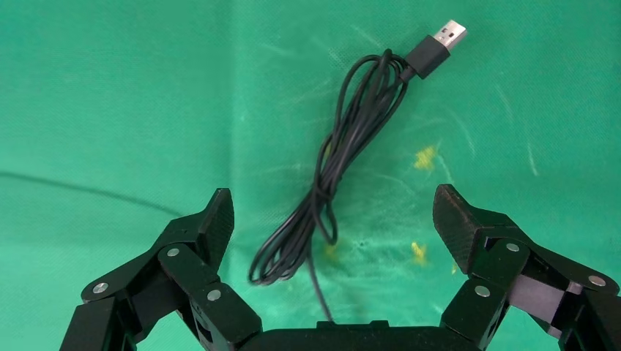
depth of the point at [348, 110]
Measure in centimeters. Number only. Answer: 17.3
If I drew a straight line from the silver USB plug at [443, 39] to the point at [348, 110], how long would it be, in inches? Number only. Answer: 2.5
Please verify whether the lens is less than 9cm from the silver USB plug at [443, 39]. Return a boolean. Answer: false
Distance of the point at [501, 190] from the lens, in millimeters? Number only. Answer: 196
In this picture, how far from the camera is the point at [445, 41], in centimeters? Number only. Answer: 17.1
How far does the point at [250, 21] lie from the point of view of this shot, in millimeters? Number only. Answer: 165
